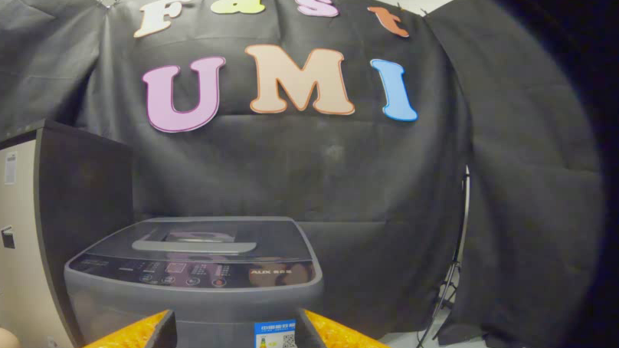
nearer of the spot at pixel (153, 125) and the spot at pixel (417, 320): The spot at pixel (153, 125)
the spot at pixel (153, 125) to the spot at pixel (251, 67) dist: 0.379 metres
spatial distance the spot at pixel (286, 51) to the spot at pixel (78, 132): 0.684 metres
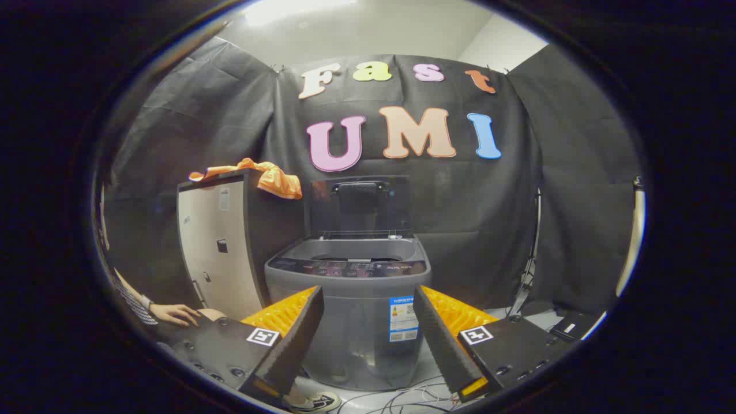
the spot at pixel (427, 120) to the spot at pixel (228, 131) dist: 0.908 metres
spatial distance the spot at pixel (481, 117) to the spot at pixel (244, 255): 1.128 metres
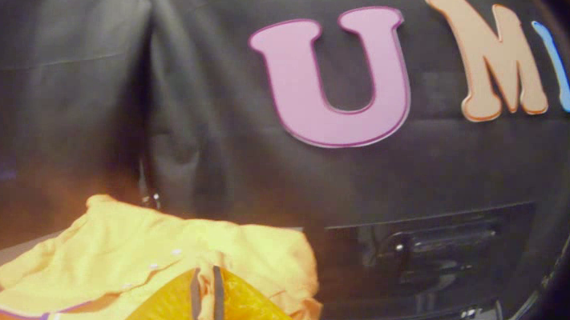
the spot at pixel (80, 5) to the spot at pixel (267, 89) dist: 0.463 metres
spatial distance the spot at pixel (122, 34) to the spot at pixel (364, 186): 0.603 metres
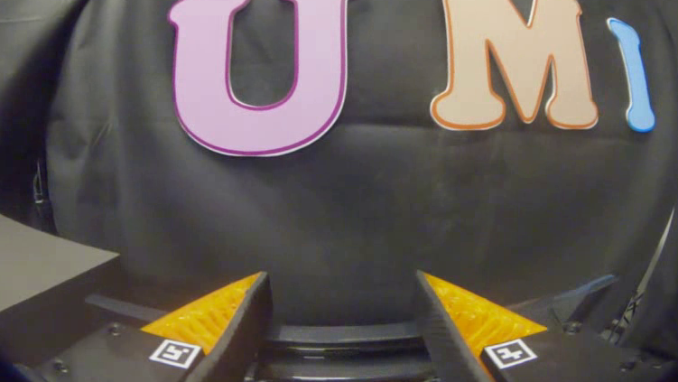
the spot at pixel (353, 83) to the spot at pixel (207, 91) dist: 0.199 metres
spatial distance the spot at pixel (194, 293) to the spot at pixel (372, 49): 0.503 metres
